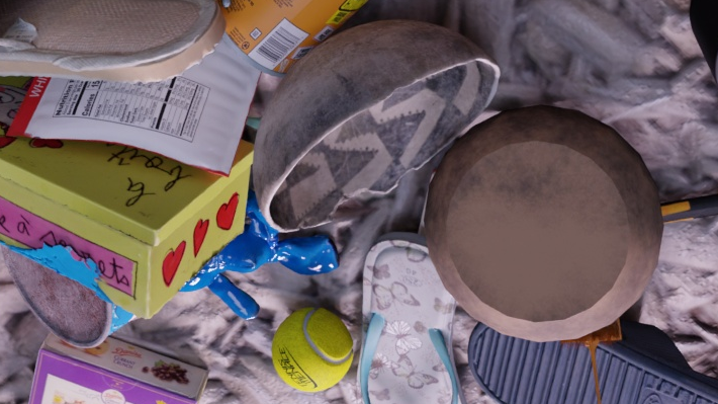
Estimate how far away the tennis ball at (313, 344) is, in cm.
74.8
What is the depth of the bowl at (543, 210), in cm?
62.1
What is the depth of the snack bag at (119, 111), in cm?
61.8
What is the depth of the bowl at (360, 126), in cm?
60.3
